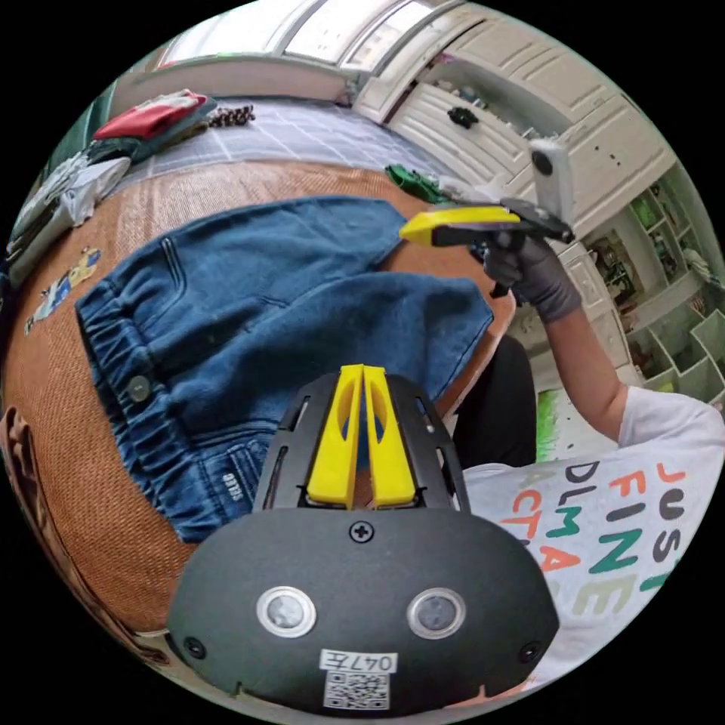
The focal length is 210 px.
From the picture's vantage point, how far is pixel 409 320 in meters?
0.307

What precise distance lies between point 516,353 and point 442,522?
0.597 meters

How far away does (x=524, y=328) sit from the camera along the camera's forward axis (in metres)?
1.743

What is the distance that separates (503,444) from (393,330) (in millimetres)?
403

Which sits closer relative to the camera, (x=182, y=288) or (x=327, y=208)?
(x=182, y=288)

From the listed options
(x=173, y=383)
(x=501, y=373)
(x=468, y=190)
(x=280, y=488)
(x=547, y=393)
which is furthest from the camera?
(x=547, y=393)

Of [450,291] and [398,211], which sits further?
[398,211]

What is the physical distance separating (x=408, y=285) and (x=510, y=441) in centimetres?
43.0

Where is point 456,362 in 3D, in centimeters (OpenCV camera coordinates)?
(15.5, -0.9, 33.9)

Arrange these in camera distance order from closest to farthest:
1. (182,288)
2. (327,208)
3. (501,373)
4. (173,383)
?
(173,383) < (182,288) < (327,208) < (501,373)

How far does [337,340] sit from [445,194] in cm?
110.0

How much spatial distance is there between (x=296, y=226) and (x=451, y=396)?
388 millimetres

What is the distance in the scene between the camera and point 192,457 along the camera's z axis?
129 millimetres

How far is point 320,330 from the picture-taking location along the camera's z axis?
0.763 ft

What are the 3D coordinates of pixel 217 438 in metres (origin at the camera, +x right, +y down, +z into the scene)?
(-0.125, 0.060, 0.150)

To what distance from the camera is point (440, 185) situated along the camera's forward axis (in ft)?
2.660

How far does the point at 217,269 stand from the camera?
0.673 ft

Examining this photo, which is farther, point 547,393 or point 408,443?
point 547,393

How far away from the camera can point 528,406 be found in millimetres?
437

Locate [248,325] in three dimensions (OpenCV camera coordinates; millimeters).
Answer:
(-121, -44, 200)

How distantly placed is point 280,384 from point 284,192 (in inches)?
16.95

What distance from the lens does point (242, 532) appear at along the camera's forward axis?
0.136ft

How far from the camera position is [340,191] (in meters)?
0.440
